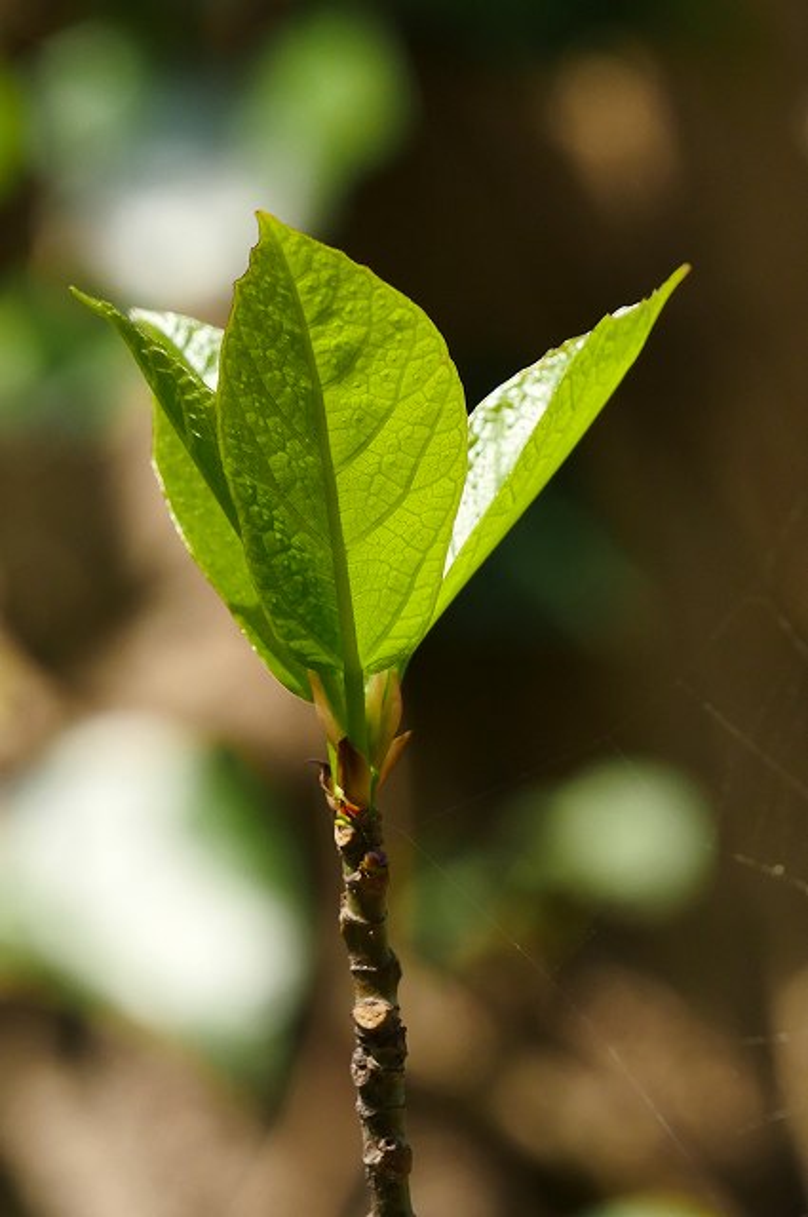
The green leaf at 337,455 — depth? Use centimetres. Reply in plain English. -> It's about 27.9 cm away.
The plant sprout — depth? Use centimetres. Reply in plain English. -> It's about 28.5 cm away.
The woody stem — depth? Use centimetres. Reply in plain English. -> It's about 26.6 cm away.
Point 426,434 — depth? Use centimetres. Reply in plain English. -> It's about 28.1 cm away.
The leaf midrib at 337,537 — depth? Use centimetres. Reply in plain English. -> It's about 28.4 cm away.
Point 263,289 — depth? Use centimetres. Reply in plain English. -> It's about 26.1 cm away.
